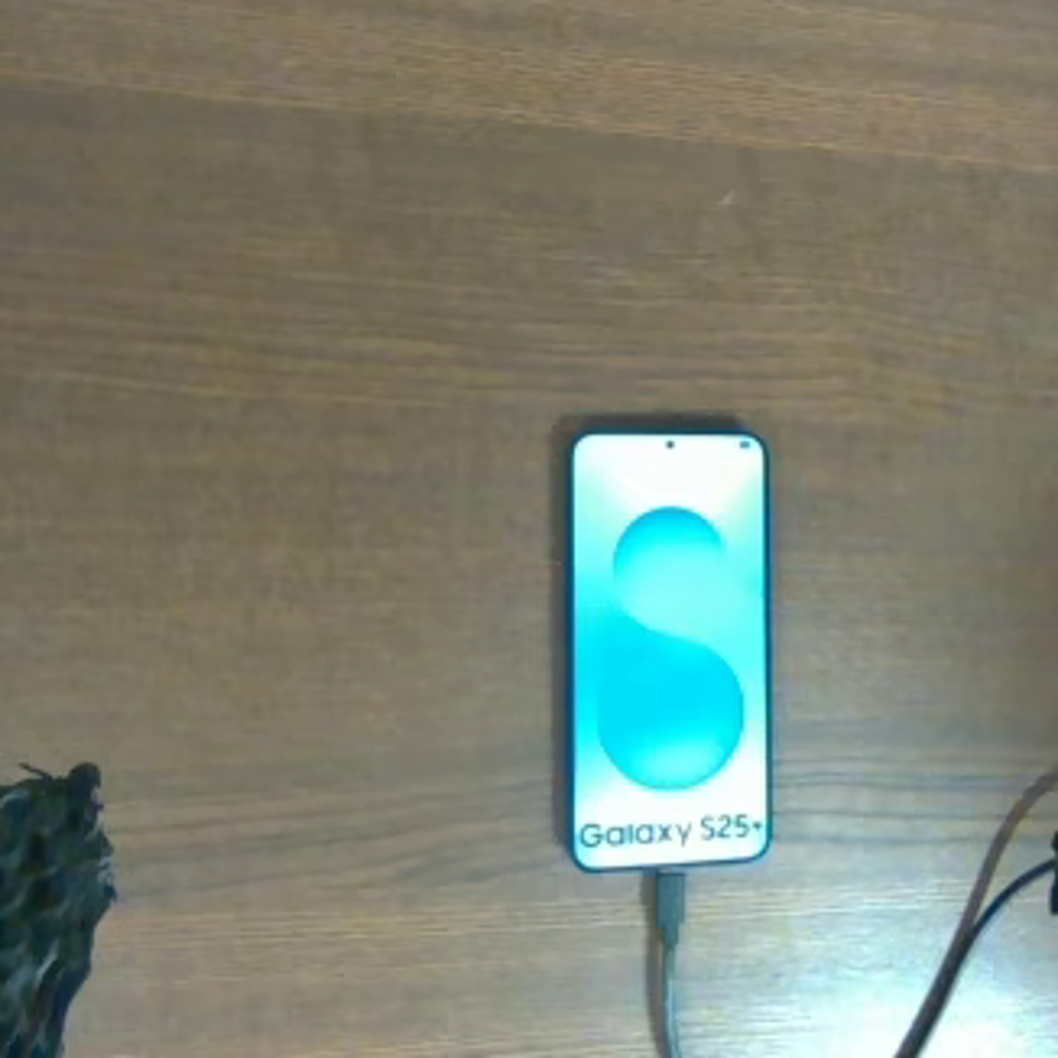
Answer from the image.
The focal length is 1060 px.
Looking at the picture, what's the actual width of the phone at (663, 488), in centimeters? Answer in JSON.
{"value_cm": 7.5}
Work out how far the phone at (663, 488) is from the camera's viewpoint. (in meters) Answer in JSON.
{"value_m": 0.388}
